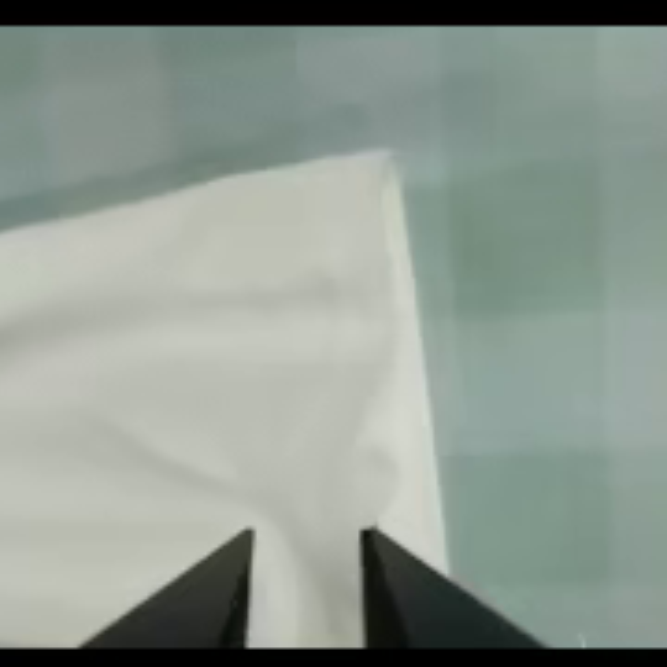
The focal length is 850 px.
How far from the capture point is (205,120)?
0.869 feet

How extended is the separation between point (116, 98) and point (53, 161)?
3.0 cm

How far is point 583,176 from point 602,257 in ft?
0.078

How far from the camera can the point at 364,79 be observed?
0.838 ft

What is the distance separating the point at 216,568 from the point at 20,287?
15.8cm

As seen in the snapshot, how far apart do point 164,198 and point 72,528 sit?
119 millimetres

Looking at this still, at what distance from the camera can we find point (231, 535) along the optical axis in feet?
0.913

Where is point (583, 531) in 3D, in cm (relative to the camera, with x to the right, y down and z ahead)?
(7.5, 6.0, 25.5)

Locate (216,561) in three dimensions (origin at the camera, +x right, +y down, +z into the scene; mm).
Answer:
(-23, 46, 168)

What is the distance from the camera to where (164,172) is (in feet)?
0.883

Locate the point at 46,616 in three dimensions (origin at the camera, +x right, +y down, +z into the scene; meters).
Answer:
(-0.103, 0.102, 0.296)

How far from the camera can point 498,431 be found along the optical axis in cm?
25.8

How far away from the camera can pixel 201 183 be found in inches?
10.53

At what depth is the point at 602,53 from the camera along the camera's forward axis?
0.243 metres

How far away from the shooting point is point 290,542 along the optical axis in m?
0.275

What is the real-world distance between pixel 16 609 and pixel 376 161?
20.2cm

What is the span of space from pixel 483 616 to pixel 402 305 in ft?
0.428

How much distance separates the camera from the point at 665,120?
9.50 inches
